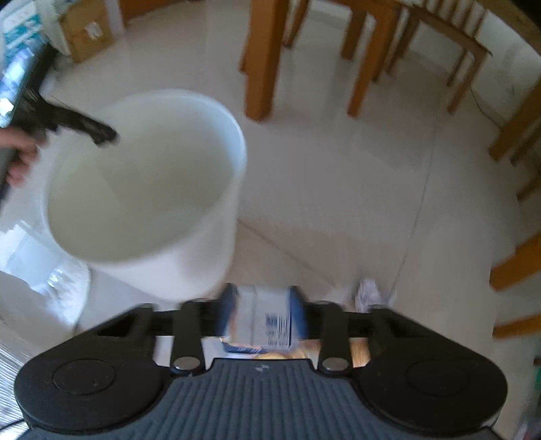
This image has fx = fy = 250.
Query: Find the distance between pixel (x=230, y=414) and the camera. Measure in mm.
Result: 41 mm or so.
Query: is pixel (x=261, y=407) further away than 81 mm from cam
Answer yes or no.
Result: No
Query: Who is nearer to the camera, pixel (x=109, y=377) or pixel (x=218, y=332)?
Result: I'd say pixel (x=109, y=377).
Query: If I drew a straight line from pixel (x=109, y=377) to pixel (x=230, y=414), how long would it be? Measure in mm.
Result: ~31 mm
Query: Tell me the distance from the camera to pixel (x=357, y=320). Measure in mm.
Result: The depth is 83 mm.
Query: How far away from the viewer does pixel (x=121, y=413) sit? Measure in mm.
Result: It's roughly 34 mm from the lens.
Query: What's the camera's distance to pixel (x=254, y=397)? Measure in mm.
Result: I'd say 46 mm.
